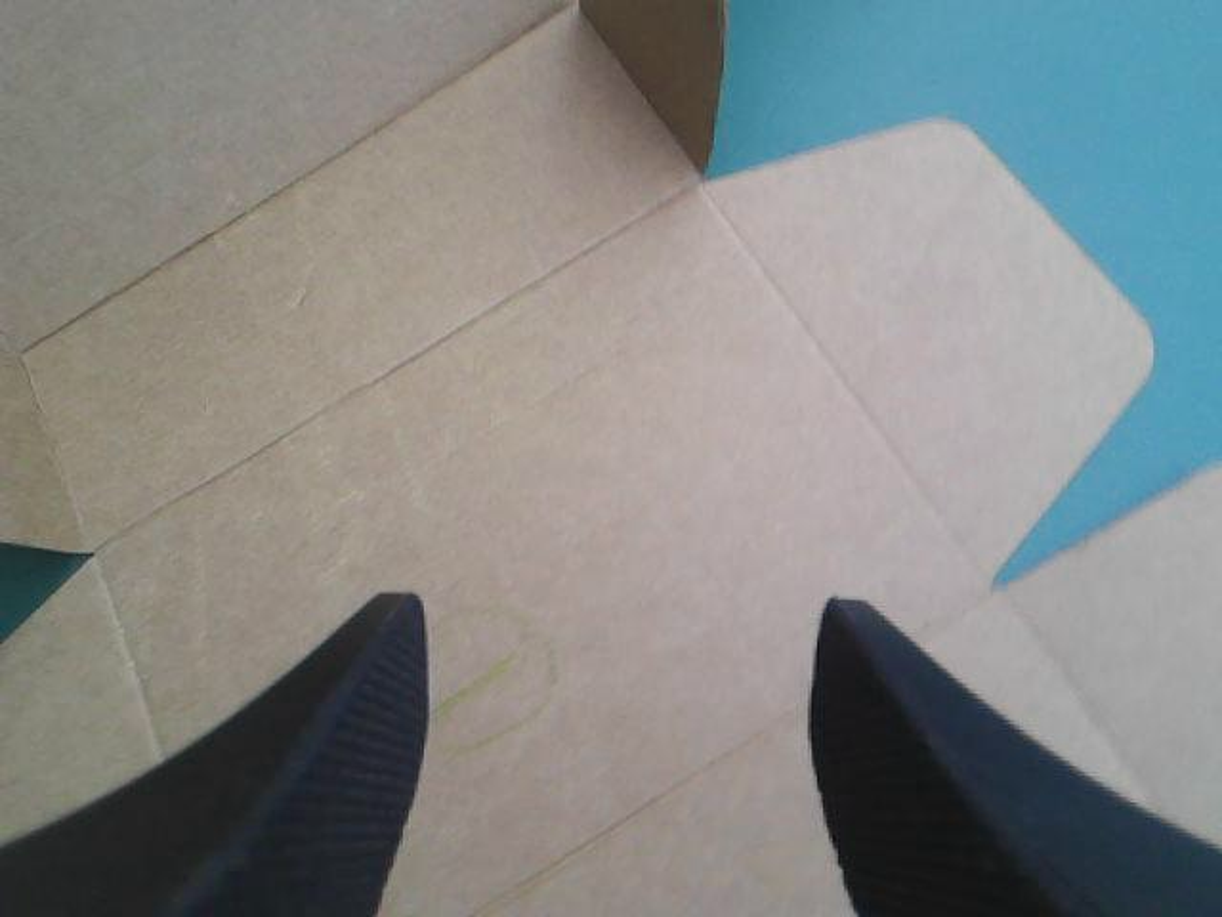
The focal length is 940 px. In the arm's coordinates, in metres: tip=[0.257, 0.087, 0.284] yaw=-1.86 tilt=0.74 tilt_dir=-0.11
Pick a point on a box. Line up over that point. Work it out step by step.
Box: at (575, 383)
Spot straight below the gripper: (708, 733)
Offset right in the picture ≈ -0.047 m
Offset up in the picture ≈ 0.126 m
Picture right, in the arm's axes = (cos(yaw), sin(yaw)) = (cos(-1.86), sin(-1.86)) = (-0.285, -0.958)
Picture up, in the arm's axes = (-sin(yaw), cos(yaw)) = (0.958, -0.285)
Move = offset right × picture right + offset up × picture up = -0.047 × (-0.285, -0.958) + 0.126 × (0.958, -0.285) = (0.134, 0.009) m
Goal = tip + move = (0.257, 0.087) + (0.134, 0.009) = (0.391, 0.096) m
Distance to move = √(0.134² + 0.009²) = 0.134 m
Lined up before the move (within 0.02 m)? 0.134 ≥ 0.02, so no
